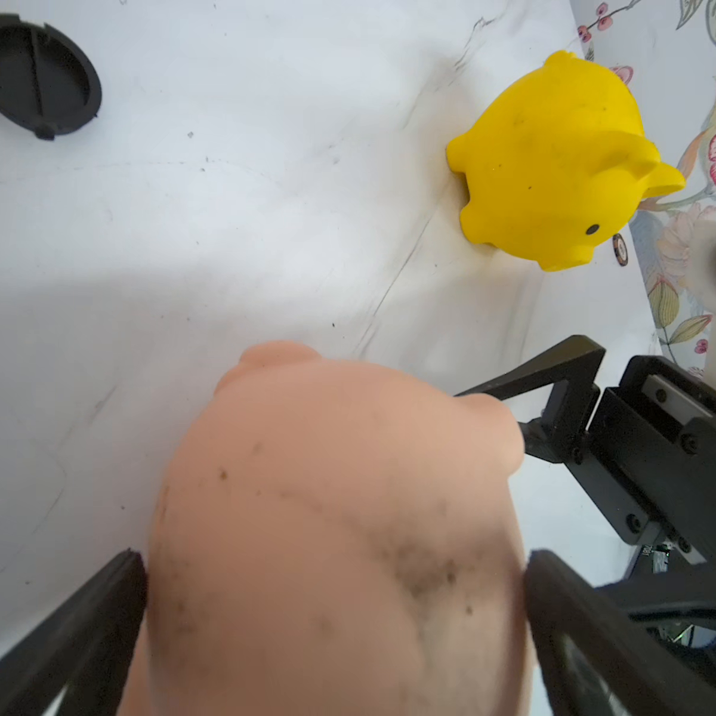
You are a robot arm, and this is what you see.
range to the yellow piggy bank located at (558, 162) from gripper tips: 23.2cm
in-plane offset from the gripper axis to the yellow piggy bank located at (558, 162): right: 12.4cm, then up: 7.4cm
